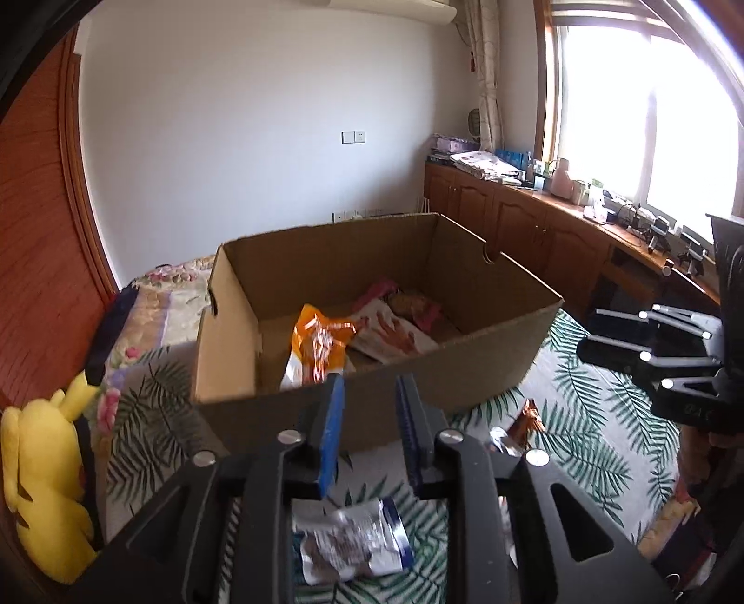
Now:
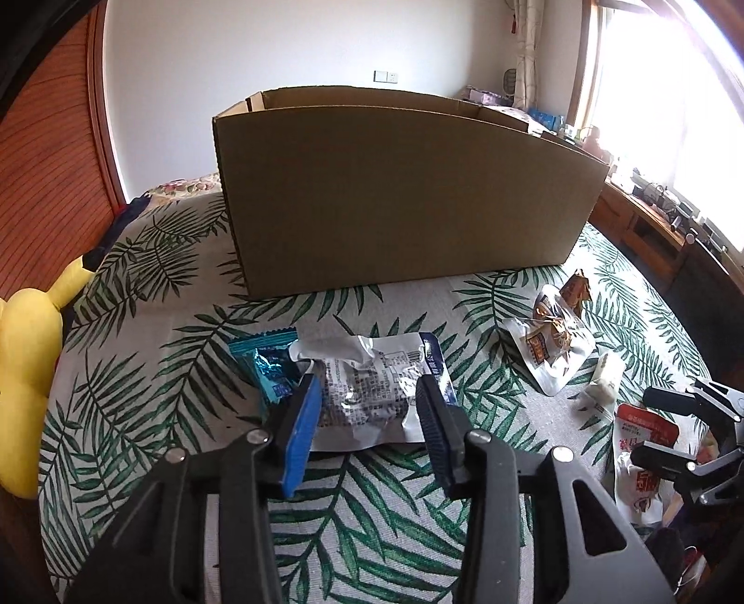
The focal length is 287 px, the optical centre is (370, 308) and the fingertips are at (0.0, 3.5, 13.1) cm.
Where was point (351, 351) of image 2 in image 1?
[330, 524]
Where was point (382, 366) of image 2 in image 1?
[352, 533]
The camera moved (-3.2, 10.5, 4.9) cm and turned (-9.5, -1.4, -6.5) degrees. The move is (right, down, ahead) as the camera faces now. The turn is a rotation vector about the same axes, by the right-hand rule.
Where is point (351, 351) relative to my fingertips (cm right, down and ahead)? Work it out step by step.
Same point in image 1: (330, 524)
Lens distortion: too large to triangulate
Depth by eye ~ 14.3 cm
Right of the camera = (x - centre x) * depth / focal length = (351 - 370) * 14.3 / 287 = -0.9 cm
Down from the camera = (y - centre y) * depth / focal length = (351 - 308) * 14.3 / 287 = 2.1 cm
From the fingertips = (right, down, depth) - fingertips = (-0.9, 2.1, 14.3) - (0.0, 3.5, 13.1) = (-0.9, -1.4, 1.2) cm
Would closing now pinch that exact spot? no
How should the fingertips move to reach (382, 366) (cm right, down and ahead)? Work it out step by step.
Same point in image 1: (352, 533)
Lens distortion: too large to triangulate
Depth by eye ~ 13.9 cm
Right of the camera = (x - centre x) * depth / focal length = (382 - 370) * 13.9 / 287 = 0.6 cm
Down from the camera = (y - centre y) * depth / focal length = (366 - 308) * 13.9 / 287 = 2.8 cm
From the fingertips = (right, down, depth) - fingertips = (0.6, 2.8, 13.9) - (0.0, 3.5, 13.1) = (0.6, -0.7, 0.8) cm
Would closing now pinch that exact spot? maybe
